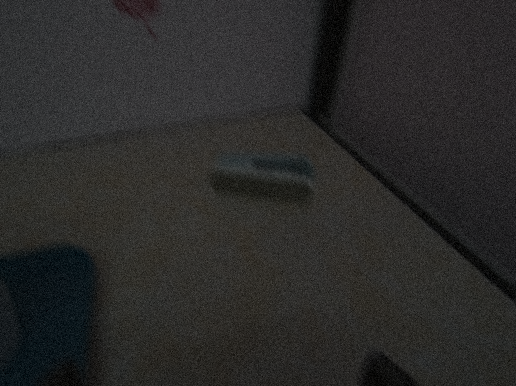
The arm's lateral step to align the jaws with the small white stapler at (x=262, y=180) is 38 mm to the right.
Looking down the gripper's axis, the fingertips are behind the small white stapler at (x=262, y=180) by 217 mm.
